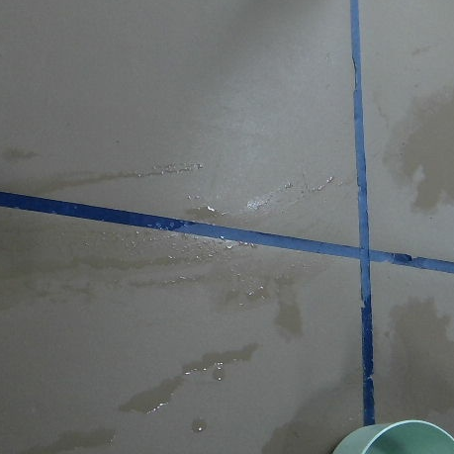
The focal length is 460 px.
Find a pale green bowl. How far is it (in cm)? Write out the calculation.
Position in the image: (411, 436)
Opposite edges: (346, 437), (451, 437)
Apparent size = 451 - 346 = 105 px
Actual size ≈ 7.4 cm
Distance = focal length × actual size / apparent size = 460 × 7.4 / 105 = 32.4 cm
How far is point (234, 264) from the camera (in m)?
0.361
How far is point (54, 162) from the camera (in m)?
0.333
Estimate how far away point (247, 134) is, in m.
0.391
